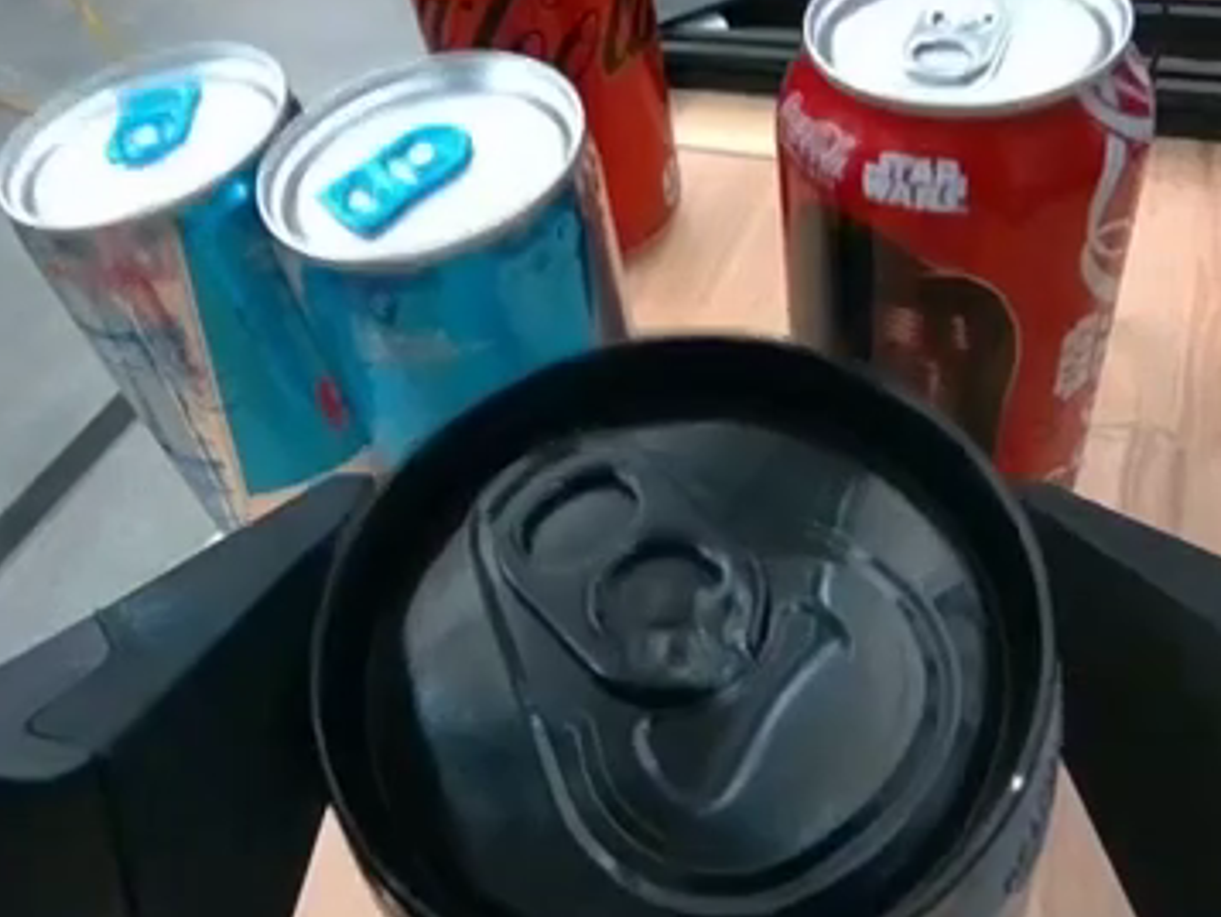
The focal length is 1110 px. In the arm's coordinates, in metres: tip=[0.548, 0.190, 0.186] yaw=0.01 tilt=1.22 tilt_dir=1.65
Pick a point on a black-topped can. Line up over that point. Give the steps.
Black-topped can: at (692, 686)
Spot straight below the gripper: (693, 525)
Gap right in the image ≈ 0.000 m
Gap up in the image ≈ -0.028 m
Image right, in the arm's axes = (cos(yaw), sin(yaw)) = (cos(0.01), sin(0.01)) = (1.000, 0.010)
Image up, in the arm's axes = (-sin(yaw), cos(yaw)) = (-0.010, 1.000)
Move = gap right × image right + gap up × image up = 0.000 × (1.000, 0.010) + (-0.028) × (-0.010, 1.000) = (0.000, -0.028) m
New position = tip + move = (0.548, 0.190) + (0.000, -0.028) = (0.548, 0.162) m
Distance to move = √(0.000² + (-0.028)²) = 0.028 m
Lined up before moving (within 0.02 m)? 0.028 ≥ 0.02, so no
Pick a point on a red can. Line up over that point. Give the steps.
Red can: at (966, 97)
Spot straight below the gripper: (693, 525)
Gap right in the image ≈ 0.048 m
Gap up in the image ≈ 0.087 m
Image right, in the arm's axes = (cos(yaw), sin(yaw)) = (cos(0.01), sin(0.01)) = (1.000, 0.010)
Image up, in the arm's axes = (-sin(yaw), cos(yaw)) = (-0.010, 1.000)
Move = gap right × image right + gap up × image up = 0.048 × (1.000, 0.010) + 0.087 × (-0.010, 1.000) = (0.047, 0.087) m
New position = tip + move = (0.548, 0.190) + (0.047, 0.087) = (0.595, 0.277) m
Distance to move = √(0.047² + 0.087²) = 0.099 m
Lined up before moving (within 0.02 m)? 0.099 ≥ 0.02, so no
